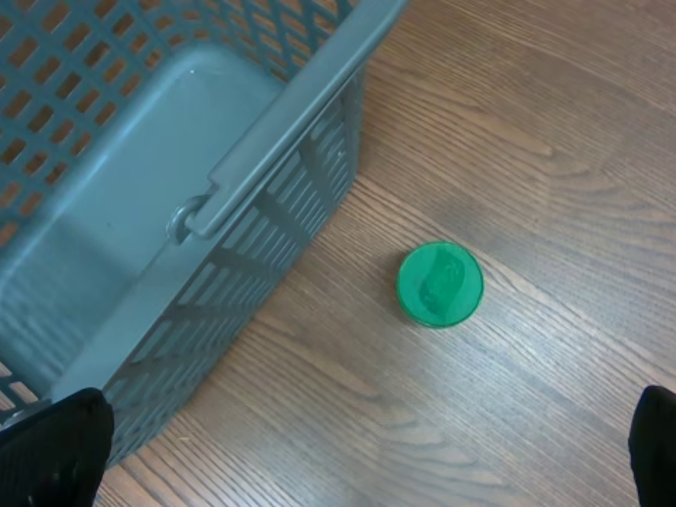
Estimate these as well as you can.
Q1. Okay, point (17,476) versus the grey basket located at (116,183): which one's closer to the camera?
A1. Point (17,476).

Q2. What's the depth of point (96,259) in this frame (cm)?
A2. 43.8 cm.

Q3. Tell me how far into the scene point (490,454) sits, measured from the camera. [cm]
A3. 39.4 cm.

